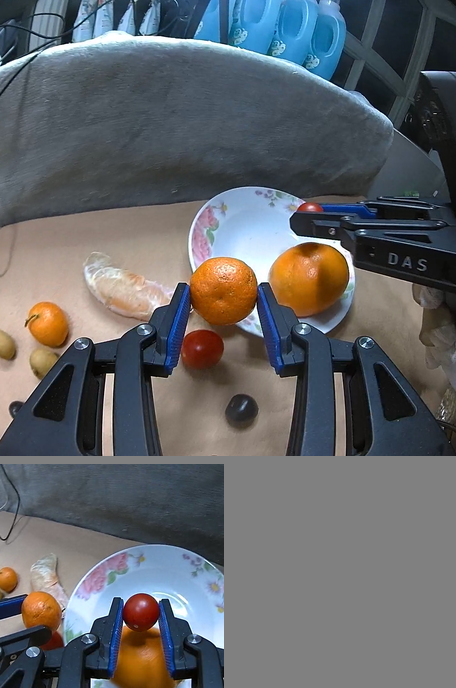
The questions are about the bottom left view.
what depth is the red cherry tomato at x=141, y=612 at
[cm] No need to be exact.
approximately 11 centimeters
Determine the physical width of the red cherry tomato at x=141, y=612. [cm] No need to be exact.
approximately 2 centimeters
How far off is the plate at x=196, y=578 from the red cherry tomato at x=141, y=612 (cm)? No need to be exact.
approximately 11 centimeters
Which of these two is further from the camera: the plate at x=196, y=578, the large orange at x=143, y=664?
the plate
